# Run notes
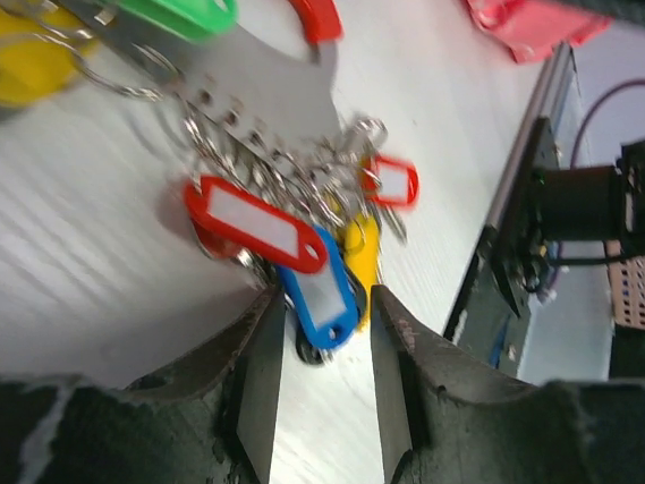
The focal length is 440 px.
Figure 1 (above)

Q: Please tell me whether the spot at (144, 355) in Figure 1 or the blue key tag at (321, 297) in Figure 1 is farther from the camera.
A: The blue key tag at (321, 297) in Figure 1.
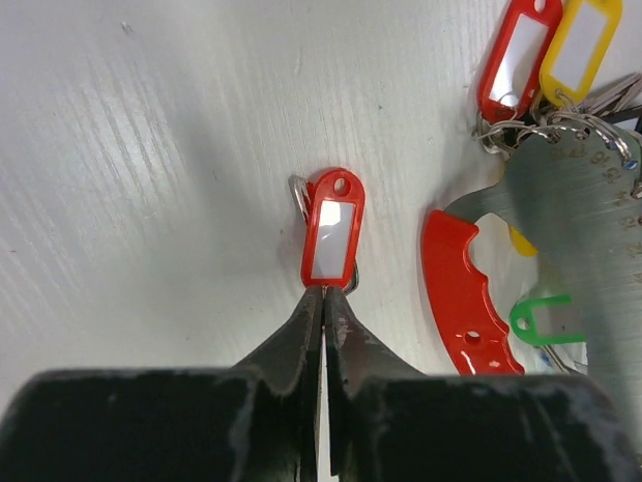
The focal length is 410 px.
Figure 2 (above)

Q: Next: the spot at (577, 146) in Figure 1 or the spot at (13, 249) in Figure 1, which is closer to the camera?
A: The spot at (13, 249) in Figure 1.
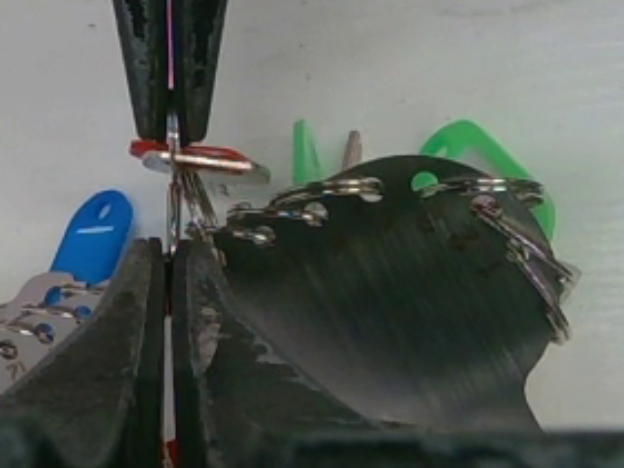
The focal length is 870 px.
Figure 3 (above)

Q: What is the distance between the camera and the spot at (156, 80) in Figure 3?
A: 14cm.
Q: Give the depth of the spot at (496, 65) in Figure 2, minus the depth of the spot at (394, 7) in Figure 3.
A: -8cm.
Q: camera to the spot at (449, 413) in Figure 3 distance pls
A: 15cm.
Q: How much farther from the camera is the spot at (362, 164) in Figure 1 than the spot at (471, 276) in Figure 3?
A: 5cm.
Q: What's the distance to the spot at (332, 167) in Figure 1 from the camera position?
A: 18cm.
